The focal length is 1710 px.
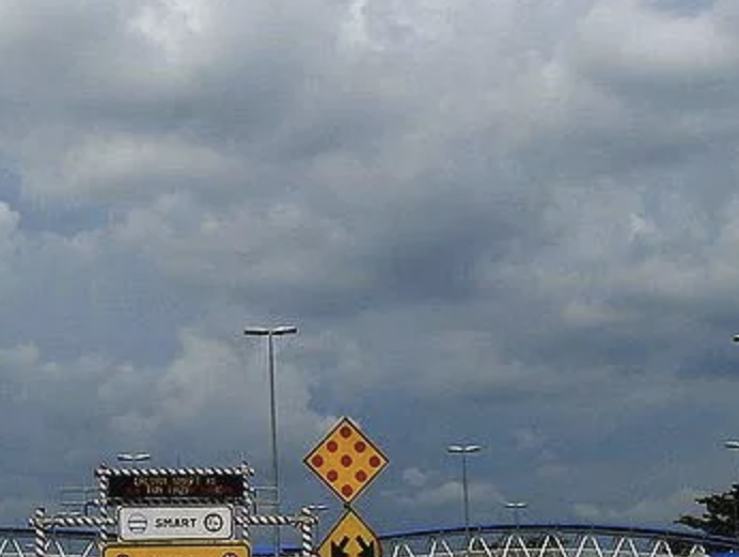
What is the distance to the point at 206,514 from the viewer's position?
5225 centimetres

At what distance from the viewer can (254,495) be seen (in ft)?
177

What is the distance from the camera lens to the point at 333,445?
24834 mm

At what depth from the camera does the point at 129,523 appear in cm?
5163

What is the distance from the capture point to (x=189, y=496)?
52.5m

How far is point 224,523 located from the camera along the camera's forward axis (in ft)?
172

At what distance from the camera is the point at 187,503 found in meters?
52.3

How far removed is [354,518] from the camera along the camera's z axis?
23.8 meters
